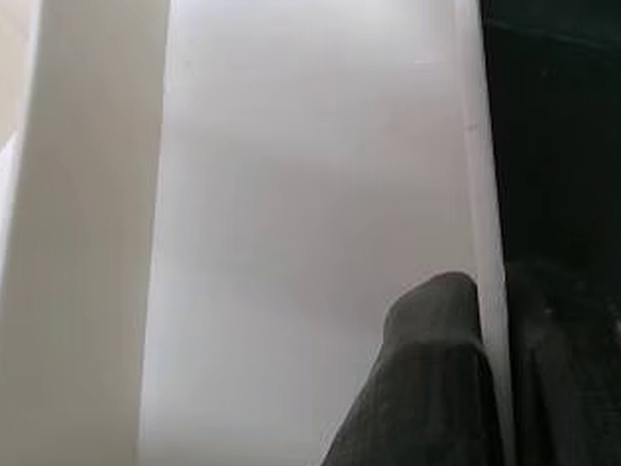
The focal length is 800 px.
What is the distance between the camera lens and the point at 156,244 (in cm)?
16.9

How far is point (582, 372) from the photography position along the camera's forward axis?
66mm

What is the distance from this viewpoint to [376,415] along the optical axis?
0.222 feet

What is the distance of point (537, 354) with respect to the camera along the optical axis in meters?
0.071

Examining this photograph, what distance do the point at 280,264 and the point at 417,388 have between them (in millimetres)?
91

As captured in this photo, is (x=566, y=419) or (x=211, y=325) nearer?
(x=566, y=419)

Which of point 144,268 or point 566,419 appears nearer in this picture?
point 566,419

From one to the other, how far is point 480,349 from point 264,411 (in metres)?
0.078

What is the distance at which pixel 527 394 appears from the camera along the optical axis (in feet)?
0.229

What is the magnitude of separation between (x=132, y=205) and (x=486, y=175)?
94mm

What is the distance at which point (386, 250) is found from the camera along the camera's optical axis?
5.86 inches

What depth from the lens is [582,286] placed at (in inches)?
3.07

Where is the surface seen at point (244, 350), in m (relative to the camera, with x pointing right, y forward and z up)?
(-0.012, 0.152, -0.022)

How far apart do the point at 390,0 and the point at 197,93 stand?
0.153 ft

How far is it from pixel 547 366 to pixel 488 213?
0.94 inches

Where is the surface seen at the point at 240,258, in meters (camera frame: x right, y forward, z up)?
(-0.013, 0.161, -0.005)

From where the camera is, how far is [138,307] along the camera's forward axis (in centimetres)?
16.2

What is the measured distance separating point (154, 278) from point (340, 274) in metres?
0.039

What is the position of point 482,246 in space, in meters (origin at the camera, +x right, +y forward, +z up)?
(0.018, 0.084, -0.001)

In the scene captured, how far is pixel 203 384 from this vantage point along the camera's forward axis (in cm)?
15.2
